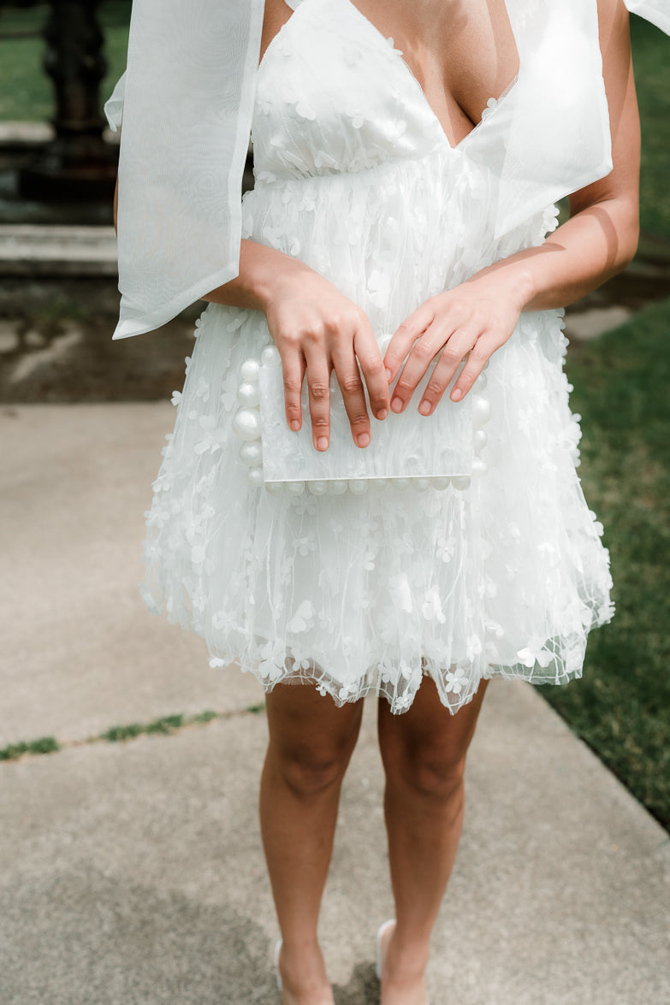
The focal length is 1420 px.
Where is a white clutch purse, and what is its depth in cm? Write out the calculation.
Pixel: (345, 460)
Opposite edges: (233, 426), (482, 448)
Apparent size = sqrt((482 - 233)^2 + (448 - 426)^2) = 250 px
Physical size ≈ 21.0 cm
Depth = focal length * physical size / apparent size = 1420 * 21.0 / 250 = 119.3 cm
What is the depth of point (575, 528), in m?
1.34
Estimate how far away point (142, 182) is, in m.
1.24
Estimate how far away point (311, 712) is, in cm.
135.6
